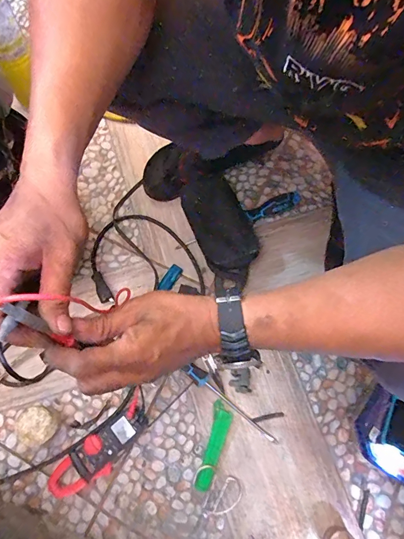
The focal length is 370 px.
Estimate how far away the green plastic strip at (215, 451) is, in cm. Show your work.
Endpoints: (222, 402), (200, 491)
Real size ≈ 15.1 cm
Apparent size = √((222 − 200)² + (491 − 402)²) = 92 px
Distance from the camera = focal length × real size ÷ apparent size = 370 × 15.1 ÷ 92 = 60.7 cm
